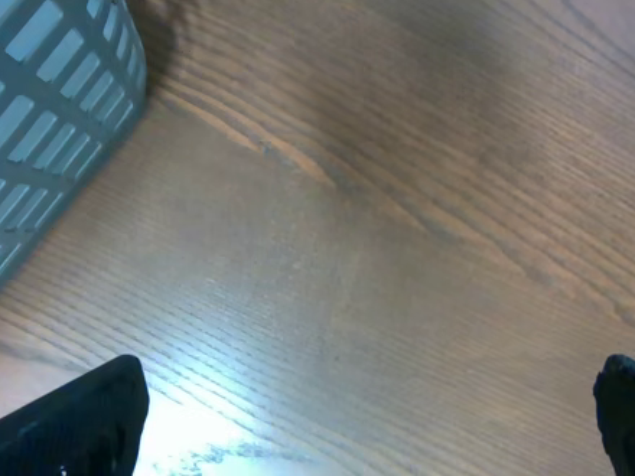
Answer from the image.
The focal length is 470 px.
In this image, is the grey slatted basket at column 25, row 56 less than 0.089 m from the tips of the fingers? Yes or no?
no

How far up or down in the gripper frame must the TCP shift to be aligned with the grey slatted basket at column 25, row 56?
up by 0.050 m

